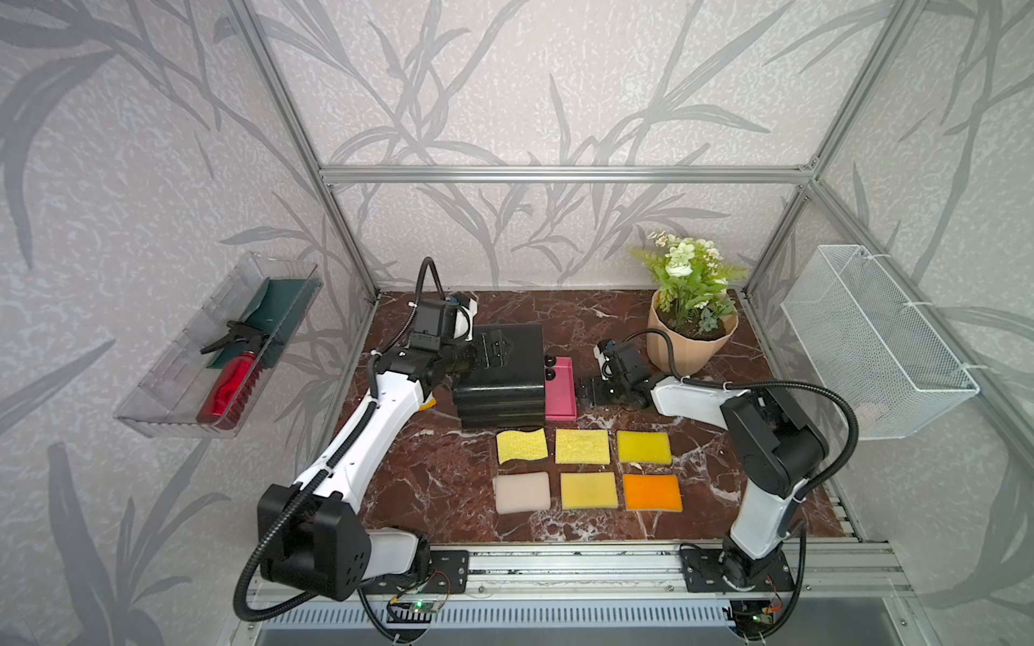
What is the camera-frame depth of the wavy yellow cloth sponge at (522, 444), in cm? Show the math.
Real size ≈ 11.1 cm
Opposite edges: (497, 447), (546, 440)
Apparent size = √((546 - 497)² + (447 - 440)²) = 49 px
Focal length ≈ 400 px
Distance = focal length · real size / apparent size = 400 · 11.1 / 49 = 90.6 cm
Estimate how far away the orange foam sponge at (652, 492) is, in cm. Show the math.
Real size ≈ 11.8 cm
Opposite edges: (624, 492), (680, 492)
Apparent size = 680 - 624 = 56 px
Distance = focal length · real size / apparent size = 400 · 11.8 / 56 = 84.3 cm
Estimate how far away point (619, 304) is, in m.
1.20
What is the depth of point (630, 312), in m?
1.18
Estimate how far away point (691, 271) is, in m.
0.85
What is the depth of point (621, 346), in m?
0.78
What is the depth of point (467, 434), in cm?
93.4
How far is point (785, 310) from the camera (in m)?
0.92
